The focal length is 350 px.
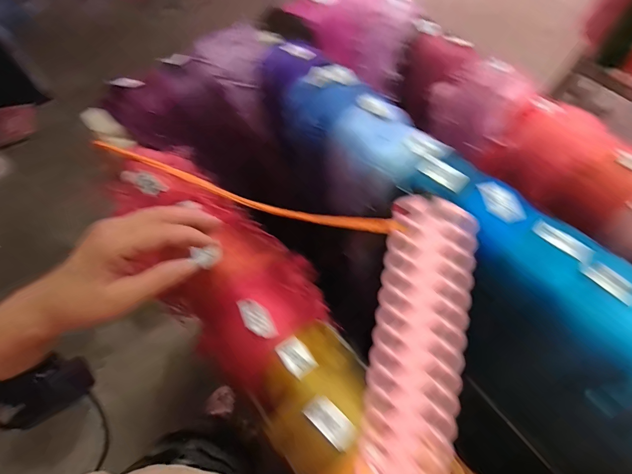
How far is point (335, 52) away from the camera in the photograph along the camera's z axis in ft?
1.625

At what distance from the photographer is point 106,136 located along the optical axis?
413 mm

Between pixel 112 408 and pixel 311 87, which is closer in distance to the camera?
pixel 311 87

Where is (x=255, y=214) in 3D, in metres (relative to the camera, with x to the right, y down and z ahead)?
(-0.079, -0.030, 0.453)

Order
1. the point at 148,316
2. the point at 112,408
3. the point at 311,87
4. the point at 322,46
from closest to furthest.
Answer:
the point at 311,87 → the point at 322,46 → the point at 112,408 → the point at 148,316

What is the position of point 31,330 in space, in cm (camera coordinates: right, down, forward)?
(-19.3, 6.3, 23.5)

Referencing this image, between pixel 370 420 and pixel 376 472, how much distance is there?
3.4 centimetres

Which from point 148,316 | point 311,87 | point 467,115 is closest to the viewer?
point 311,87

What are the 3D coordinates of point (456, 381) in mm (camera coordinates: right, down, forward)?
(106, 109, 262)

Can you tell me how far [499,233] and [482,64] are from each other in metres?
0.265

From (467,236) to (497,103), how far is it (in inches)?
9.13

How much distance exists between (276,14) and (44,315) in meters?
0.460

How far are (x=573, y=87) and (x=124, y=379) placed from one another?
224.3cm

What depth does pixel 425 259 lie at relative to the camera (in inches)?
11.42

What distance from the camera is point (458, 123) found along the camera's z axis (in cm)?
45.2

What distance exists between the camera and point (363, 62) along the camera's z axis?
1.668 feet

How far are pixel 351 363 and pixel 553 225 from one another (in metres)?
0.207

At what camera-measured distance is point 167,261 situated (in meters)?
0.260

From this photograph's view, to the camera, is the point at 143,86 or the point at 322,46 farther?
the point at 322,46

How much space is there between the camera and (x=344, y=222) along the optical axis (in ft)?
1.107

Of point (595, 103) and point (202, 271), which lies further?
point (595, 103)

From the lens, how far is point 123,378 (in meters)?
1.306

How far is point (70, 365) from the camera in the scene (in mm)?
287
